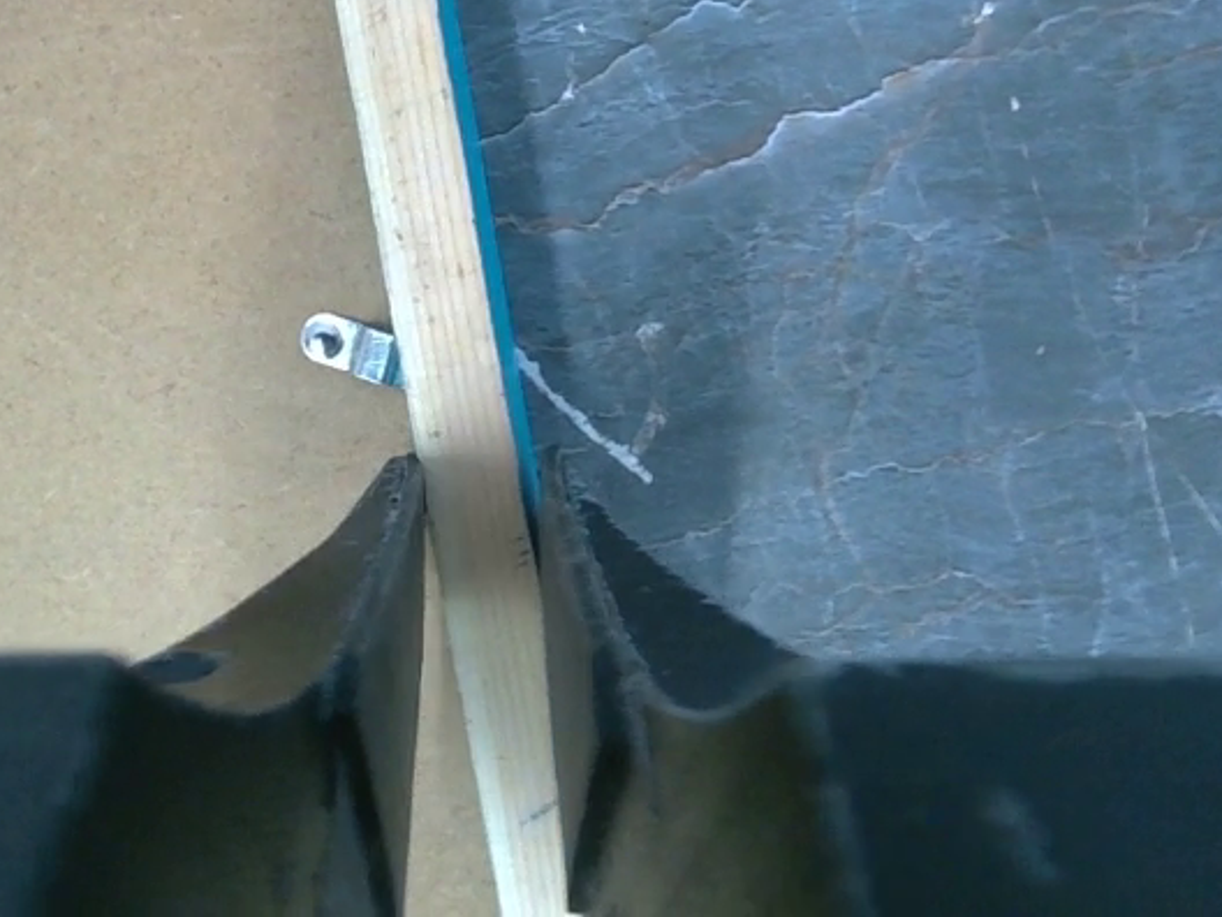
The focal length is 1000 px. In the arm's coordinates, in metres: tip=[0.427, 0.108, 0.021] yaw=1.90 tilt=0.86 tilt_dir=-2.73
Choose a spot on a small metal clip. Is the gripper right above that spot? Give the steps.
Small metal clip: at (346, 348)
Where the gripper would land: (484, 477)
Error right in the picture ≈ -0.023 m
Error up in the picture ≈ 0.019 m
Picture right, in the arm's axes = (cos(yaw), sin(yaw)) = (cos(1.90), sin(1.90)) = (-0.323, 0.946)
Picture up, in the arm's axes = (-sin(yaw), cos(yaw)) = (-0.946, -0.323)
Move = error right · picture right + error up · picture up = -0.023 · (-0.323, 0.946) + 0.019 · (-0.946, -0.323) = (-0.011, -0.028) m
New position = tip + move = (0.427, 0.108) + (-0.011, -0.028) = (0.416, 0.080) m
Length of the move = √((-0.011)² + (-0.028)²) = 0.030 m
Lined up (within 0.02 m)? 0.030 ≥ 0.02, so no
